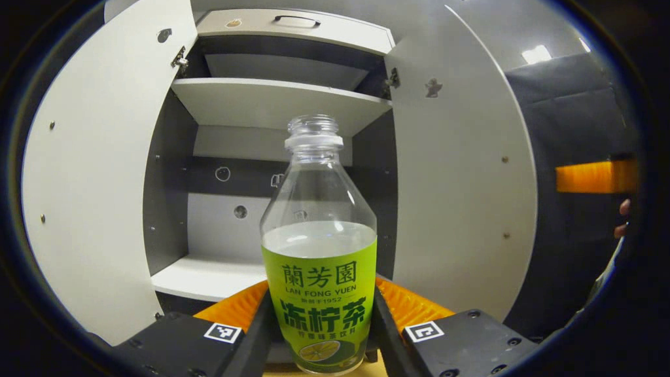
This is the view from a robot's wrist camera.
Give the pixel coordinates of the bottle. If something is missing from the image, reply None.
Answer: column 320, row 256
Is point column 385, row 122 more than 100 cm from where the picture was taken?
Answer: no
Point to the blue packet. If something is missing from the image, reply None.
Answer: None
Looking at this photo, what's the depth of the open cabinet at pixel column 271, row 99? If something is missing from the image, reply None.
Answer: Roughly 42.0 cm.
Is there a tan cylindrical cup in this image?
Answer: no
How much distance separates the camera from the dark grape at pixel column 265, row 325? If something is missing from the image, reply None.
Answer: None
